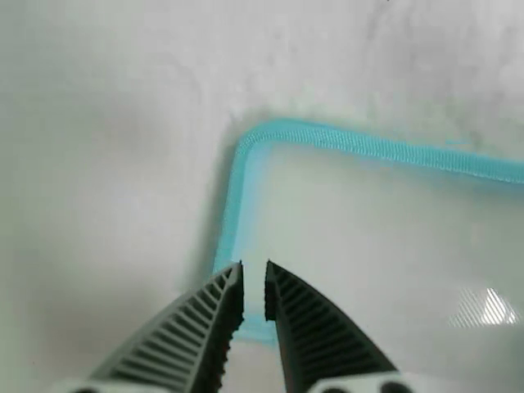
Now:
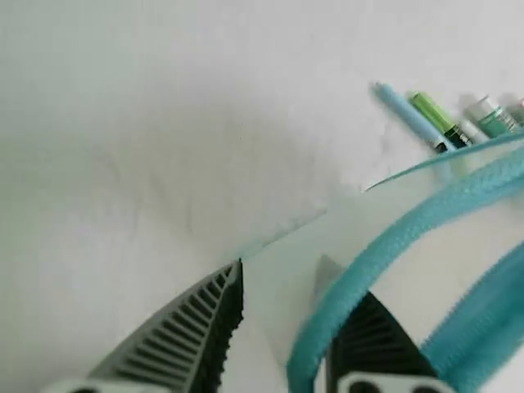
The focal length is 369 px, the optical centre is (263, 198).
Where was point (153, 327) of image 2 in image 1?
on the gripper
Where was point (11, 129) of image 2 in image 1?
[49, 38]
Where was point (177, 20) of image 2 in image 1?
out of view
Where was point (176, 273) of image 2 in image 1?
[305, 229]
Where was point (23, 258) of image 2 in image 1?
[108, 219]
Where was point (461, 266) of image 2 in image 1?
out of view
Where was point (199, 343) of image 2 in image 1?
on the gripper
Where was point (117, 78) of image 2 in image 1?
out of view
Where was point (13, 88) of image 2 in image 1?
out of view
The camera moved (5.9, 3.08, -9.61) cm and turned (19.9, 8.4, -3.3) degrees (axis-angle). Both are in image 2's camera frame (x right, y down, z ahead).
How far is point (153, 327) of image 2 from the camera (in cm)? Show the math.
Match in image 1: it moves with the camera, so can't triangulate
Depth: about 9.6 cm
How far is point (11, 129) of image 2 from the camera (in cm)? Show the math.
Match in image 1: (49, 38)
Lens distortion: small
Without the rotation = (49, 38) rotated by (-19.9, -8.4, 3.3) degrees = (0, 154)
Shift in y = 154 - 129 = 25 px
Pixels from centre = 154 - 198 = -44 px
Depth = (focal length * move down - pixels from centre * move ahead) / shift = (369 * 3.08 - (-44) * (-9.61)) / 25 = (1136.52 - 422.84) / 25 = 713.68 / 25 = 28.5 cm
